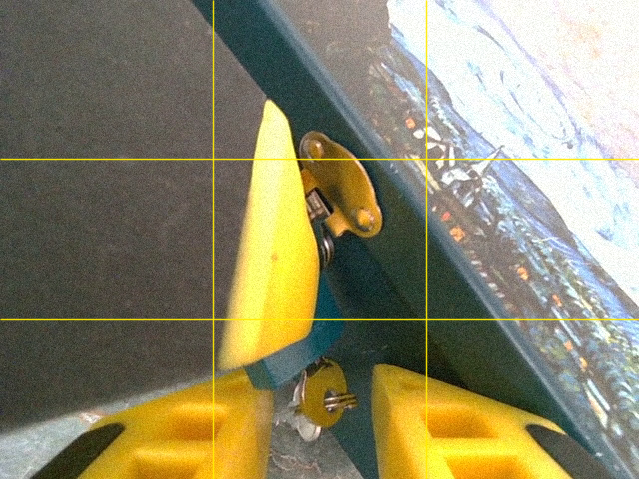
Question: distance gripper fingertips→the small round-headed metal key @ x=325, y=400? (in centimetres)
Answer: 0.6 centimetres

